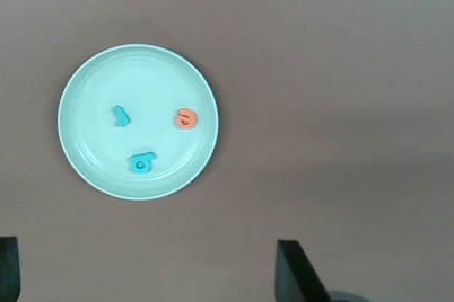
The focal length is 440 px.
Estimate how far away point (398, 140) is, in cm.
56.7
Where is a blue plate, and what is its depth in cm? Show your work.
Location: (138, 108)
Endpoints: (58, 122), (217, 122)
Span in pixels = 217 − 58 = 159 px
Physical span ≈ 19.8 cm
Depth = focal length × physical span / span in pixels = 440 × 19.8 / 159 = 54.8 cm
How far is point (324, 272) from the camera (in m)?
0.595
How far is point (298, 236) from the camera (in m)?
0.588
